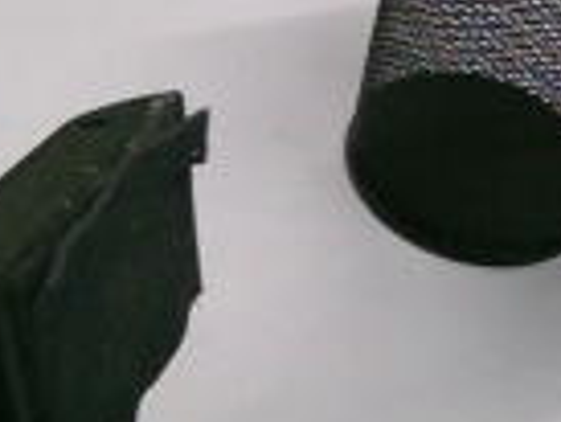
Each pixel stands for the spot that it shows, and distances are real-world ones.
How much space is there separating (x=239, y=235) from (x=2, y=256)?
0.586ft

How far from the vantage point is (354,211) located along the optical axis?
0.265 meters

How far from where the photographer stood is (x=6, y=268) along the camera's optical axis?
0.074m

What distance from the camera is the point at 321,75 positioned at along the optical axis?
30.6cm

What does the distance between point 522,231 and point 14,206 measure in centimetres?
18.7

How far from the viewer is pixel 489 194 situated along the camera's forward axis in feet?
0.781

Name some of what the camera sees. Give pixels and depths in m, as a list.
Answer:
- cup (542, 47): 0.198 m

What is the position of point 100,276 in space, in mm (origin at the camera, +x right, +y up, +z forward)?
(-15, -6, 85)

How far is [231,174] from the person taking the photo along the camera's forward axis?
27.0 cm

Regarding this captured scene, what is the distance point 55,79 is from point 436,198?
4.92 inches

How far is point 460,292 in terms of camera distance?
0.247 meters

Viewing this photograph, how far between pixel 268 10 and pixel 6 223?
26.0 centimetres

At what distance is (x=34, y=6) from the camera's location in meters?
0.315

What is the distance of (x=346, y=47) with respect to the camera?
319mm

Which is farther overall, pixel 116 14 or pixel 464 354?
pixel 116 14

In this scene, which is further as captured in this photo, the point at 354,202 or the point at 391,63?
the point at 354,202

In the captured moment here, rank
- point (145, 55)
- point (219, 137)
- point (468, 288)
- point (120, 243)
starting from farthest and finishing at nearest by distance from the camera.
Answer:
point (145, 55) > point (219, 137) > point (468, 288) > point (120, 243)

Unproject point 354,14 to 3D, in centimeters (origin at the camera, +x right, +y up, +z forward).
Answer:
(2.8, 7.4, 33.3)
